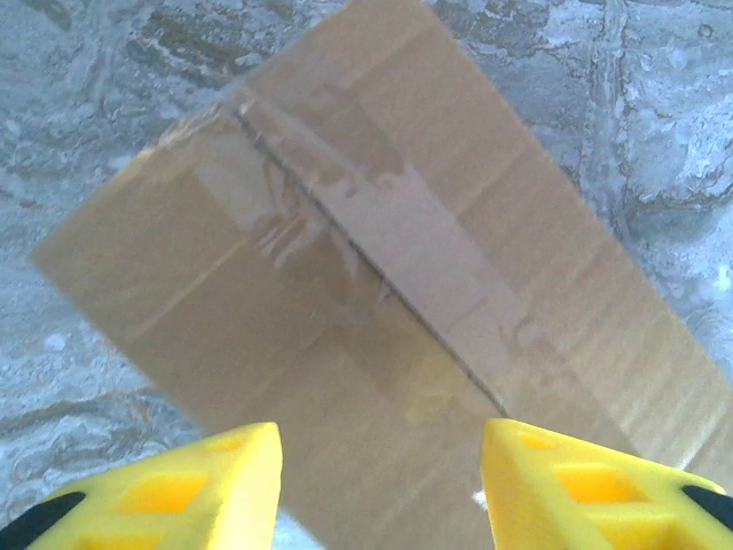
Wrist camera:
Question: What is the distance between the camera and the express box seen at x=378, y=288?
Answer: 0.128 m.

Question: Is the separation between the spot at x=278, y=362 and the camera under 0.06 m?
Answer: no

